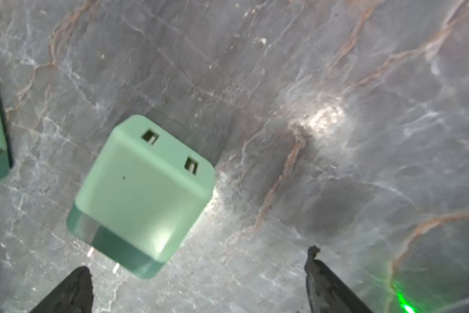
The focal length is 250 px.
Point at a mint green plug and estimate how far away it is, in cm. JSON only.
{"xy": [145, 193], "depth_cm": 8.6}
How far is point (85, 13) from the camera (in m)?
0.095
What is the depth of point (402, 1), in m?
0.080
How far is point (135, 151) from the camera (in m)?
0.083
